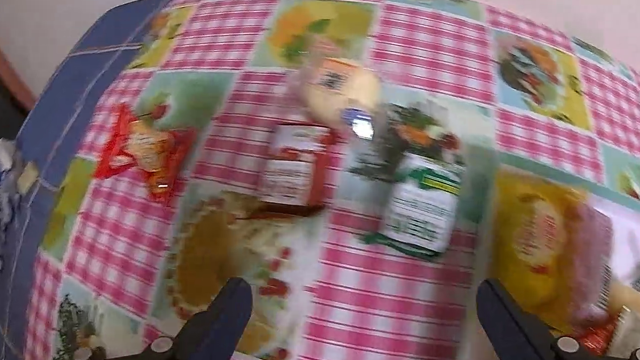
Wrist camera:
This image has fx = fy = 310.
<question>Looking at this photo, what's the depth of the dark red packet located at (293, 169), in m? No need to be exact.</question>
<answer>Approximately 0.20 meters</answer>
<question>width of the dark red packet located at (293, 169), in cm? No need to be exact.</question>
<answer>Approximately 5 centimeters</answer>
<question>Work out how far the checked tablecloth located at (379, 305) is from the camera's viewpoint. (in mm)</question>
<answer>Approximately 191 millimeters</answer>
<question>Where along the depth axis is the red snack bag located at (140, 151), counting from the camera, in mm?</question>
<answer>Approximately 185 millimeters</answer>
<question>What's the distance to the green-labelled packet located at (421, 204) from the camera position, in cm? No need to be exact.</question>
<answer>Approximately 19 centimeters</answer>
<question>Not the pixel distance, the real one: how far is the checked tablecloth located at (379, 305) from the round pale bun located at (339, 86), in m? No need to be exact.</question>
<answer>Approximately 0.15 meters</answer>
